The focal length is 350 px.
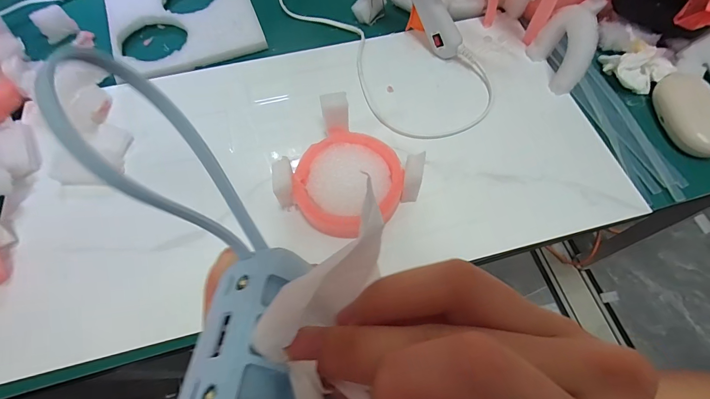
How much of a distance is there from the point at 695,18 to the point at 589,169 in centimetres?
17.5

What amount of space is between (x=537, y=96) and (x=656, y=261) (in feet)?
3.347

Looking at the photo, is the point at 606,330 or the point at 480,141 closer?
the point at 480,141

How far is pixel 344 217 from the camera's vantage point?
0.308 metres

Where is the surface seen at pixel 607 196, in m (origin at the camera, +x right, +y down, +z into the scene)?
(0.243, -0.003, 0.338)

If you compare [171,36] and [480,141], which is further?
[171,36]

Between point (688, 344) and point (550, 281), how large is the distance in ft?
1.224

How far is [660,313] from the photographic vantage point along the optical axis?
3.267 feet

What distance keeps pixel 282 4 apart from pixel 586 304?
1.103 meters

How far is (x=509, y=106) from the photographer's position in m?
0.382

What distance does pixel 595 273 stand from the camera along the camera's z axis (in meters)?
1.057

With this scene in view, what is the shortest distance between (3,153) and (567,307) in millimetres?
1224

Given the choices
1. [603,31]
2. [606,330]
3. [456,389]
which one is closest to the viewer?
[456,389]

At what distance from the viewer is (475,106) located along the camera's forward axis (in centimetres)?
38.0

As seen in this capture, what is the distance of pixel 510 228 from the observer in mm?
342

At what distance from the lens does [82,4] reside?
1.604 feet

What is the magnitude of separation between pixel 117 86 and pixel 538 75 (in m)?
0.487

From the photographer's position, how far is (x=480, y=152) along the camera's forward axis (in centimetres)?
35.3

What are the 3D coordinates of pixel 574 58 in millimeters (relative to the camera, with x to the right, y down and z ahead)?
(232, -150, 371)

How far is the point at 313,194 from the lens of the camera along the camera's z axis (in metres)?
0.313

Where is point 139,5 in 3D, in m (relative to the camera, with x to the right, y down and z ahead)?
(-0.276, -0.249, 0.448)

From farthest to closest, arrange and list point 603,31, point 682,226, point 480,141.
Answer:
1. point 682,226
2. point 603,31
3. point 480,141
